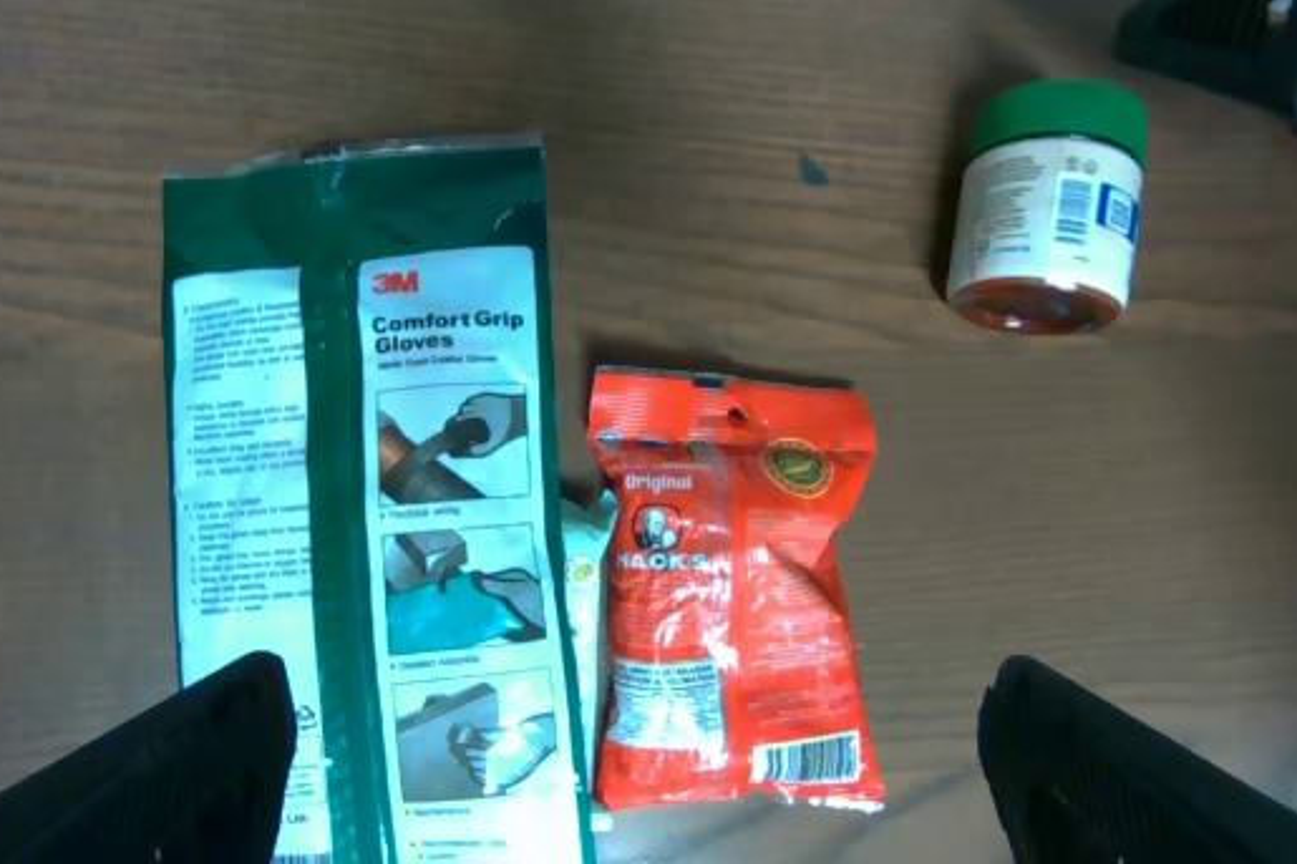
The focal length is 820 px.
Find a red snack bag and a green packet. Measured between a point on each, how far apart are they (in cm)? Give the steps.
Red snack bag: at (736, 459), depth ≈ 30.1 cm
Green packet: at (356, 258), depth ≈ 28.2 cm
Offset in the image plane ≈ 15.1 cm
Depth offset = 30.1 - 28.2 = 1.9 cm
Straight-line distance = √(offset in the image plane² + depth offset²) = √(15.1² + 1.9²) = 15.2 cm
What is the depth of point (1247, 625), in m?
0.38
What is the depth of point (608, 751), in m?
0.29
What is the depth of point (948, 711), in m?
0.34
